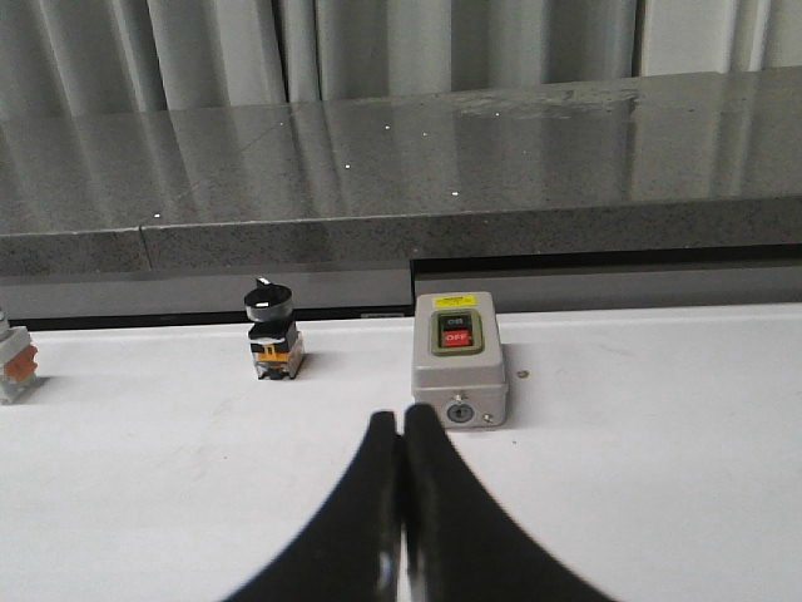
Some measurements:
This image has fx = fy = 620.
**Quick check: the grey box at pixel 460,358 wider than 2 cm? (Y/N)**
Y

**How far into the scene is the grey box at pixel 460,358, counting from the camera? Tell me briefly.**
Measured from the camera, the grey box at pixel 460,358 is 38.2 cm away.

